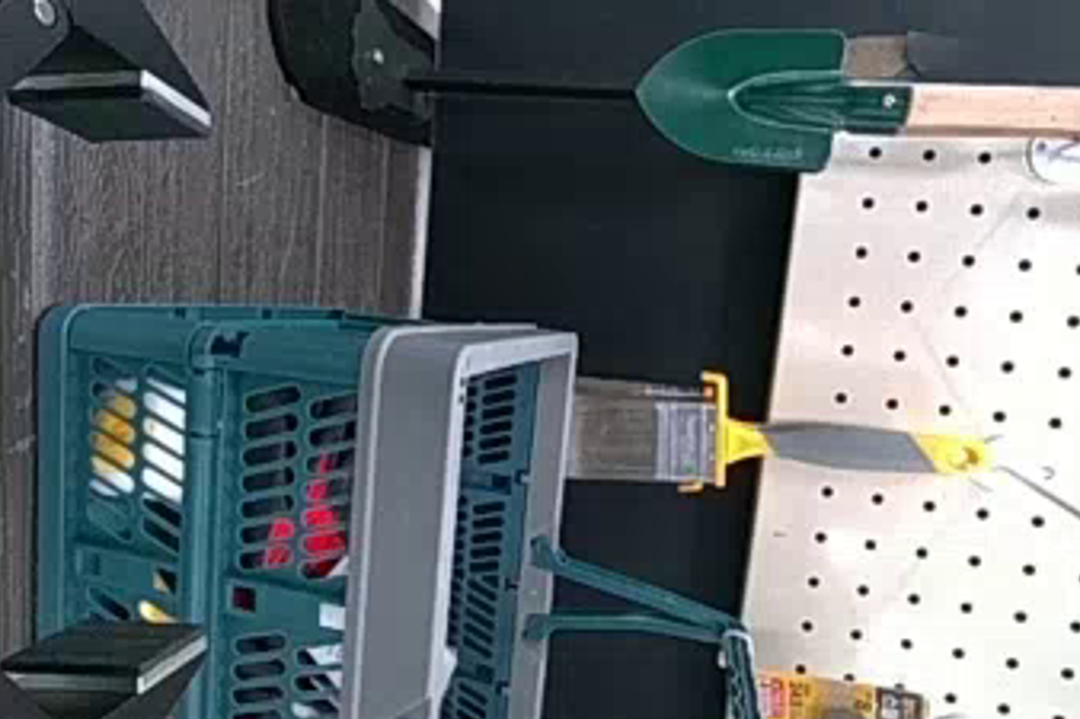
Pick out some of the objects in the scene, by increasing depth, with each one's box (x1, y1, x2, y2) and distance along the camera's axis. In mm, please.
1. yellow item: [89, 393, 137, 476]; 247 mm
2. black plastic object: [268, 0, 435, 144]; 401 mm

